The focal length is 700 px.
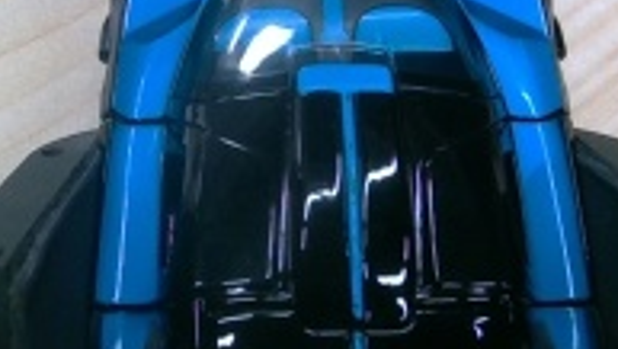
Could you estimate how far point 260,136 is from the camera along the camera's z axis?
0.08 meters

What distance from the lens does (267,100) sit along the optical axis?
0.08 metres

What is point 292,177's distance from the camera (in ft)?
0.25

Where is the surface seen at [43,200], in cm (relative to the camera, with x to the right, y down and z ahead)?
(-2.9, 0.3, 7.3)

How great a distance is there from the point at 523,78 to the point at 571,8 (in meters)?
0.06

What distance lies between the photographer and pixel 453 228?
79 millimetres

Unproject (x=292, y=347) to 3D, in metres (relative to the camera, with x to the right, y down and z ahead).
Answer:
(-0.002, 0.018, 0.074)

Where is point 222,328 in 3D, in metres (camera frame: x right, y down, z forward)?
(-0.009, 0.016, 0.075)

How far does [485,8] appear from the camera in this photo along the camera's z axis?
0.09 m

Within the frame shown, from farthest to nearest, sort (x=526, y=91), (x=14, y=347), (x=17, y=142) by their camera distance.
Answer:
1. (x=17, y=142)
2. (x=526, y=91)
3. (x=14, y=347)

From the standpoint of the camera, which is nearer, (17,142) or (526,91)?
(526,91)

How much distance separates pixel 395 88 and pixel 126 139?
33mm

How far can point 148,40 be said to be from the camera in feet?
0.28

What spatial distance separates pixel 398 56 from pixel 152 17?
0.103 ft

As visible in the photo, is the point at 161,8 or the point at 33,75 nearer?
the point at 161,8

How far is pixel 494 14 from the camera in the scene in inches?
3.48

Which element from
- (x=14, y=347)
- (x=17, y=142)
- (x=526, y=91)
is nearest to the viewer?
(x=14, y=347)

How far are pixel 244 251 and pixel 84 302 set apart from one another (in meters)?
0.02

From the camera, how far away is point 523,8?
89mm

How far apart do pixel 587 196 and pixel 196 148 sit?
0.05 meters

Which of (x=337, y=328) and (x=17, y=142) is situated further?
(x=17, y=142)

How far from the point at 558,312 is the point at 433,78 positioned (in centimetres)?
3.0

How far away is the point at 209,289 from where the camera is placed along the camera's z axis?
2.99 inches
